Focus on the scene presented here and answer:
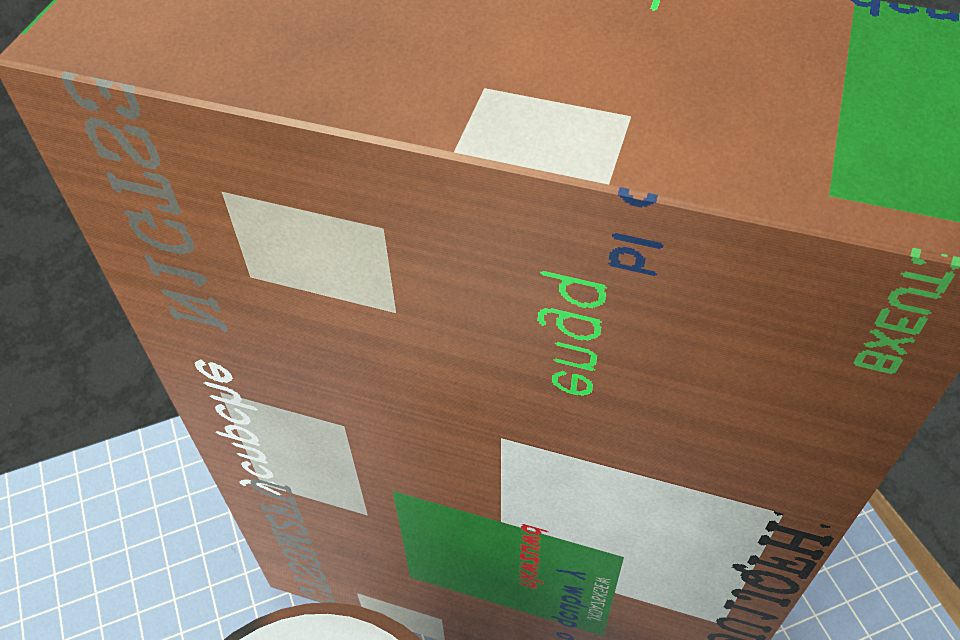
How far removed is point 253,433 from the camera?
9.27 inches

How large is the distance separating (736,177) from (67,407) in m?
1.477

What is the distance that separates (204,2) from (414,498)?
0.128m

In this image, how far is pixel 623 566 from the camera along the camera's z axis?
0.229m

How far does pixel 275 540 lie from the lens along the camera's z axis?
0.965 feet

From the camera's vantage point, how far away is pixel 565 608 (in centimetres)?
26.3

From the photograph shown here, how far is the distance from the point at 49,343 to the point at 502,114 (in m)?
1.541

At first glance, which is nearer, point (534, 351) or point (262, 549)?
point (534, 351)

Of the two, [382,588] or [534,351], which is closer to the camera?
[534,351]

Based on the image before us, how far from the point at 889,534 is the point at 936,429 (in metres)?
1.173

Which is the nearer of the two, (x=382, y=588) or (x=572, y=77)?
(x=572, y=77)

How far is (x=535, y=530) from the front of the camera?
0.751 ft

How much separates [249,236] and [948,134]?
0.376ft

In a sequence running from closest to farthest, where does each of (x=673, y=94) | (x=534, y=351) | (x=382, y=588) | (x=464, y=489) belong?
(x=673, y=94)
(x=534, y=351)
(x=464, y=489)
(x=382, y=588)

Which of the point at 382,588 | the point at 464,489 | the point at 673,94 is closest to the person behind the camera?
the point at 673,94

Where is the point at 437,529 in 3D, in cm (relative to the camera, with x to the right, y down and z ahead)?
(-1.1, 5.5, 24.7)

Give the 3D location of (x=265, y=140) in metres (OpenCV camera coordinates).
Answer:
(-0.033, -0.028, 0.147)

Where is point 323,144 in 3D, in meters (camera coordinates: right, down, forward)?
(-0.024, -0.027, 0.143)

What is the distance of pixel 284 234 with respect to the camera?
0.165 m

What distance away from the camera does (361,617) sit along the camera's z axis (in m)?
0.207

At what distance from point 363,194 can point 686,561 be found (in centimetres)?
12.1

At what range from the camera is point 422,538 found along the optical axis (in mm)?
255

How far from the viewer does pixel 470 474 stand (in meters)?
0.216
